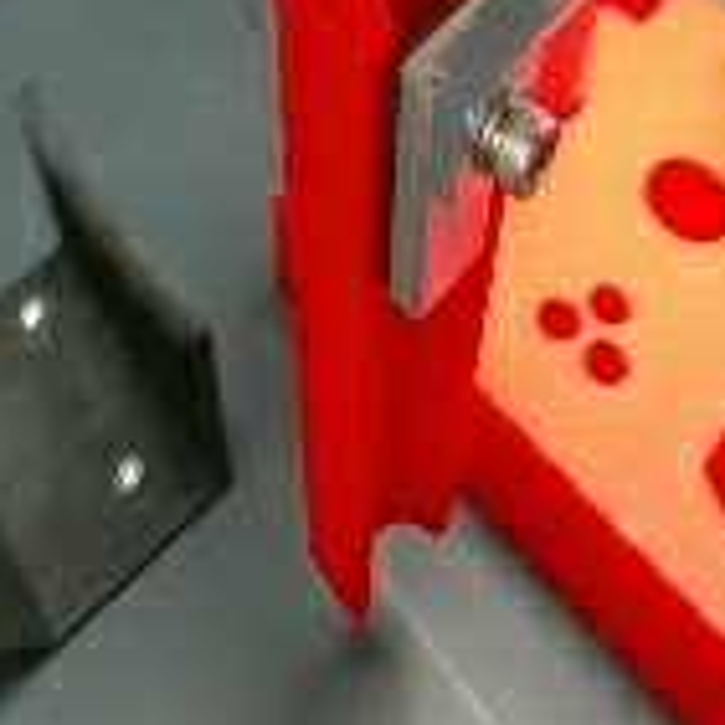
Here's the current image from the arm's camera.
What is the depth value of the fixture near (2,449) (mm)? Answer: 304 mm
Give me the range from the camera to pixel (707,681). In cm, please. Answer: 25.2 cm
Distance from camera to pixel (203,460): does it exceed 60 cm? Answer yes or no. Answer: no
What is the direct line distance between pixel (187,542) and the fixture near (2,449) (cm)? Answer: 7.8 cm
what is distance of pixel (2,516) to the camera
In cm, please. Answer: 29.3 cm
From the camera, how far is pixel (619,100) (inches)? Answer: 13.4 in
